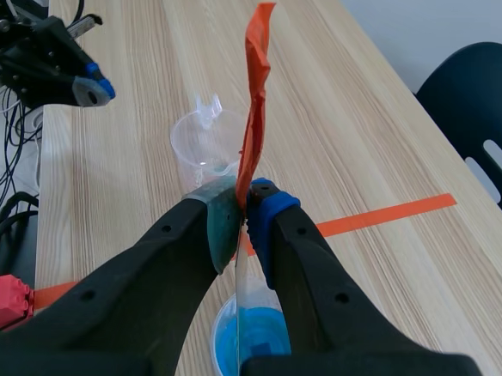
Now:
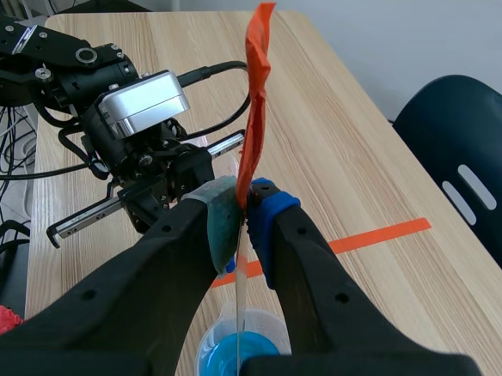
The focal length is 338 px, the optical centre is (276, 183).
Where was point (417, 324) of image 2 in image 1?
[441, 304]
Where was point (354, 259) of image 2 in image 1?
[375, 235]
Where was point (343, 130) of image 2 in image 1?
[364, 100]
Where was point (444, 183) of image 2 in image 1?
[468, 158]
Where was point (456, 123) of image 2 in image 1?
[485, 95]
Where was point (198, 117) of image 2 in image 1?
[211, 85]
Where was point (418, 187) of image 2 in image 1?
[443, 161]
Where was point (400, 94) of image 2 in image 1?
[420, 66]
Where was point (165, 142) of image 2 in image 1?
moved
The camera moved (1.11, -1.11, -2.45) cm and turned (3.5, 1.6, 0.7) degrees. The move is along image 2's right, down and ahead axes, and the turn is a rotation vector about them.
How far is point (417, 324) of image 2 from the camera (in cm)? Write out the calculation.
In image 1: (441, 304)
Lens distortion: small
With the camera's turn undone = (441, 304) rotated by (-3.5, -1.6, -0.7) degrees = (435, 324)
Disparity in x = 435 - 417 = 18 px
Pixels from centre = 435 - 276 = 159 px
Depth = (focal length × move right - pixels from centre × move ahead) / disparity = (338 × 1.11 - 159 × (-2.45)) / 18 = (375.18 - (-389.55)) / 18 = 764.73 / 18 = 42.5 cm
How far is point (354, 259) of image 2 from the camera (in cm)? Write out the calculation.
In image 1: (375, 235)
Lens distortion: small
With the camera's turn undone = (375, 235) rotated by (-3.5, -1.6, -0.7) degrees = (367, 255)
Disparity in x = 367 - 354 = 13 px
Pixels from centre = 367 - 276 = 91 px
Depth = (focal length × move right - pixels from centre × move ahead) / disparity = (338 × 1.11 - 91 × (-2.45)) / 13 = (375.18 - (-222.95)) / 13 = 598.13 / 13 = 46.0 cm
